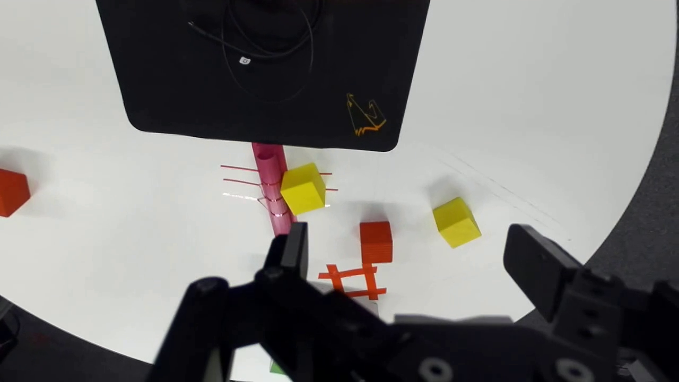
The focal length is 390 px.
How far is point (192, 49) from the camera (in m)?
0.46
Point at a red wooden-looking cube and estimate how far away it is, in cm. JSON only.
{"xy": [376, 242], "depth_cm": 59.9}
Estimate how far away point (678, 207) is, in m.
1.61
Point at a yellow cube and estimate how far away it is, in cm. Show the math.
Position in the image: (303, 188)
Endpoints: (295, 167), (310, 211)
Apparent size = sqrt((310 - 295)**2 + (211 - 167)**2) = 46 px
Real size ~ 6.7 cm
Depth = focal length * real size / apparent size = 390 * 6.7 / 46 = 56.8 cm
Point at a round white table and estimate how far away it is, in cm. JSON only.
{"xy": [530, 79], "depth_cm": 48.0}
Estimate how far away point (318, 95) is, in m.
0.49
